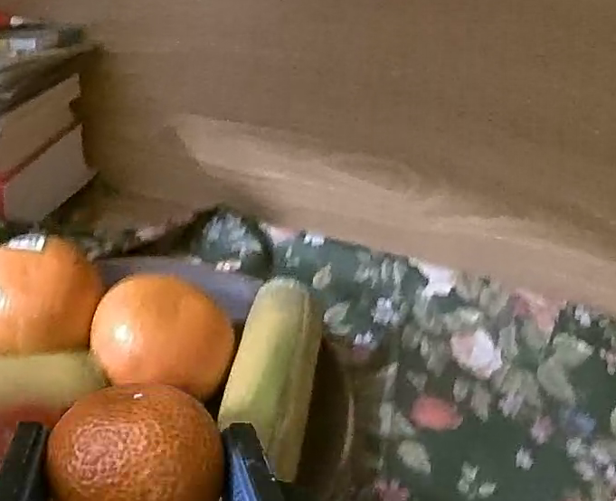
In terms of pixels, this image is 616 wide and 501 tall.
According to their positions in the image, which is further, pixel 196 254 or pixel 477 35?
pixel 196 254

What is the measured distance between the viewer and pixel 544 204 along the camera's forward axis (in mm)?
339

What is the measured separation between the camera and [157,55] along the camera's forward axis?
36.2cm

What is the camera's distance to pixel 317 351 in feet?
0.79

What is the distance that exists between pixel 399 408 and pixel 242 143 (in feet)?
0.69

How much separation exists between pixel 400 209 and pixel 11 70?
26.2cm

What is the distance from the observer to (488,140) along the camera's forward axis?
1.086 feet

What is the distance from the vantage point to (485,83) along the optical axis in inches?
12.38

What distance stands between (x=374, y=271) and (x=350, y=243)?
26 millimetres

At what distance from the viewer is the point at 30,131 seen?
0.34 m

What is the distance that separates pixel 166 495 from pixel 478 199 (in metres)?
0.30

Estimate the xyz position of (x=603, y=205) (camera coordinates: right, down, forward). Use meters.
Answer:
(0.195, -0.032, 0.324)

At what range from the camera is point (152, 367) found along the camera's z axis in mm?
210

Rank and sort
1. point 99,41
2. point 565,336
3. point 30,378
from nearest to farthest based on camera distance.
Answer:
point 30,378 < point 565,336 < point 99,41

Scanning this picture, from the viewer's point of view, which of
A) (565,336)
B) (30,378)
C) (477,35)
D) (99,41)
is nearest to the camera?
(30,378)

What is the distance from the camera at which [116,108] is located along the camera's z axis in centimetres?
39.1

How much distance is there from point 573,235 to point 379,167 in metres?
0.14

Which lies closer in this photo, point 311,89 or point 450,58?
point 450,58

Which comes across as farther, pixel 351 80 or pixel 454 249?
pixel 454 249

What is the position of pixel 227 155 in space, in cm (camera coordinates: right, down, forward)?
(-5.5, -6.7, 38.8)

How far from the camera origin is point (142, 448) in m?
0.10

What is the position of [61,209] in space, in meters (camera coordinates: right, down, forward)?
(-0.181, -0.033, 0.387)

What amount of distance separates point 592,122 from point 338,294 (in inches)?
7.68
